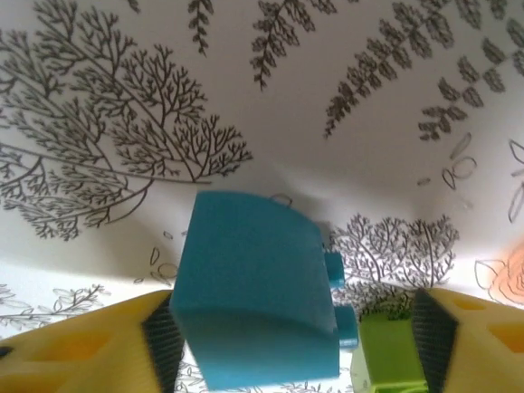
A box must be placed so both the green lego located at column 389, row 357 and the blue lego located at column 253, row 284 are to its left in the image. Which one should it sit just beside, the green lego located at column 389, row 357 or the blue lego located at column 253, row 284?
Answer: the green lego
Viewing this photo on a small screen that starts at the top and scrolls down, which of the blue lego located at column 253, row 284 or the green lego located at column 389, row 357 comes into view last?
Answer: the green lego
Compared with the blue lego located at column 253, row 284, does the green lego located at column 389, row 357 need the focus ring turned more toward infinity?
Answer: yes
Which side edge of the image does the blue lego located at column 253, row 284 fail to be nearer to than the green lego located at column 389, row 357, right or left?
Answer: right
